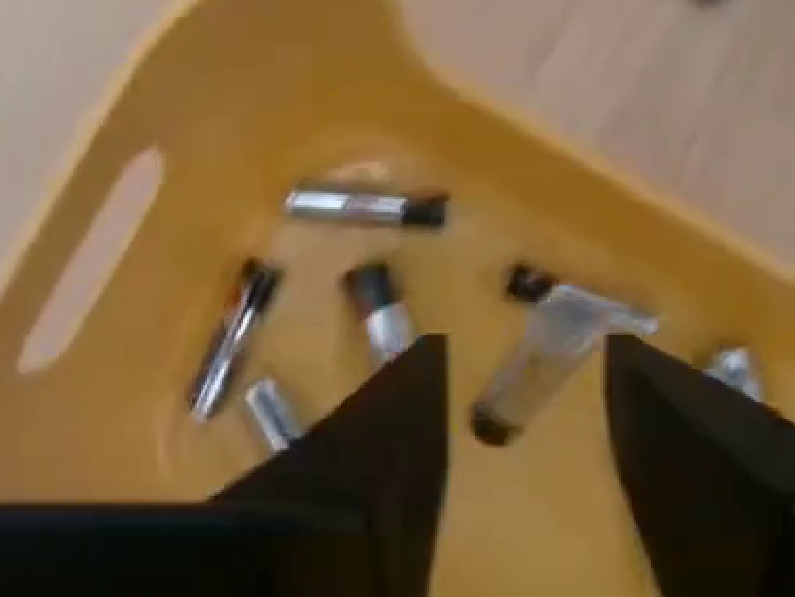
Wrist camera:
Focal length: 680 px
- lateral correction for the small silver battery at pixel column 339, row 204: left
- fingertip plane to the small silver battery at pixel column 339, row 204 (centimetres): 8
